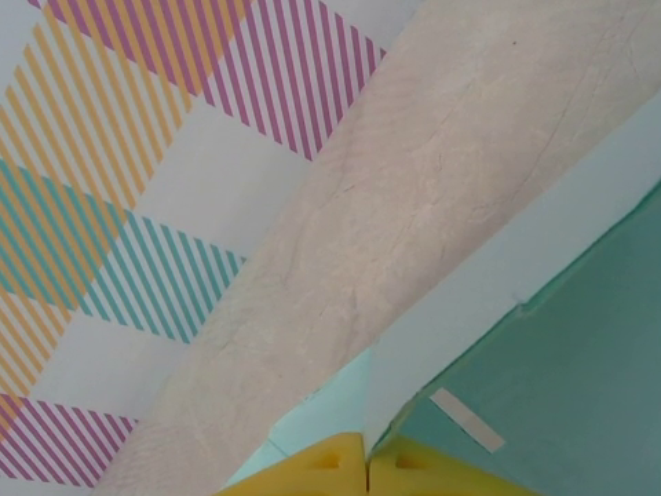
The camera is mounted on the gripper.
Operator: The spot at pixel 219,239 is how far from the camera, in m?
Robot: 0.388 metres
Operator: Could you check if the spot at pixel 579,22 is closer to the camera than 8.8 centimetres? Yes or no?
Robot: no
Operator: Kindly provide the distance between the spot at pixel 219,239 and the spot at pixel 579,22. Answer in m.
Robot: 0.263 metres
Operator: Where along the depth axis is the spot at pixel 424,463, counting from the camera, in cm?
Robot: 7.8 centimetres
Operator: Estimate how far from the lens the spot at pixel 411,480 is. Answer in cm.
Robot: 7.2 centimetres
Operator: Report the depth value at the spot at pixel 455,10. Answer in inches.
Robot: 11.4 inches
